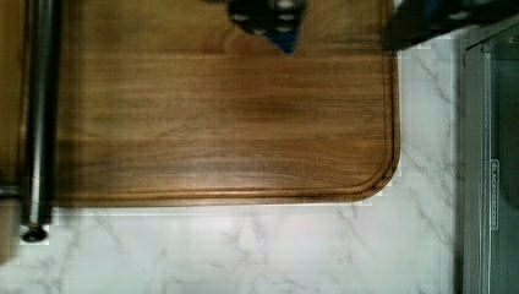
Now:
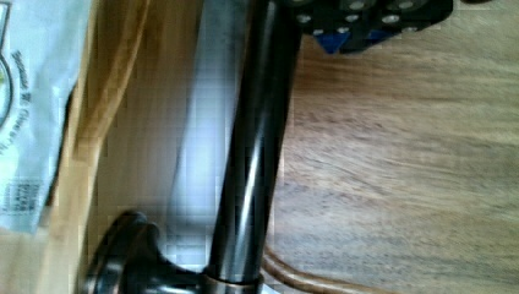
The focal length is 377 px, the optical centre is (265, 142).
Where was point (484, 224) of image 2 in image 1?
[157, 144]
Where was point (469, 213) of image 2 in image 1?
[148, 140]
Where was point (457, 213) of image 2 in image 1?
[141, 141]
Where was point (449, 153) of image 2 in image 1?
[132, 107]
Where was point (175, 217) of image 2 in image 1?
out of view
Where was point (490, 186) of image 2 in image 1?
[157, 122]
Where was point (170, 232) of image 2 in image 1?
out of view
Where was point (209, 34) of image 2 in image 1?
out of view
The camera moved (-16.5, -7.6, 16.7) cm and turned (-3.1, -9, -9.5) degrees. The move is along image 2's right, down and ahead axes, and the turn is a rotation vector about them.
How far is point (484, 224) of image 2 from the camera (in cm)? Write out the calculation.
In image 1: (157, 144)
Lens distortion: small
With the camera's turn undone = (157, 144) rotated by (3.1, 9, 9.5) degrees = (221, 111)
Shift in x = 221 - 484 = -263 px
Pixels from centre = 221 - 265 = -44 px
Depth = (focal length · move right - pixels from centre · move ahead) / shift = (377 · (-16.5) - (-44) · 16.7) / (-263) = (-6220.5 - (-734.8)) / (-263) = -5485.7 / (-263) = 20.9 cm
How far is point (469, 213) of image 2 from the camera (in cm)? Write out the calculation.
In image 1: (148, 140)
Lens distortion: small
With the camera's turn undone = (148, 140) rotated by (3.1, 9, 9.5) degrees = (213, 106)
Shift in x = 213 - 469 = -256 px
Pixels from centre = 213 - 265 = -52 px
Depth = (focal length · move right - pixels from centre · move ahead) / shift = (377 · (-16.5) - (-52) · 16.7) / (-256) = (-6220.5 - (-868.4)) / (-256) = -5352.1 / (-256) = 20.9 cm
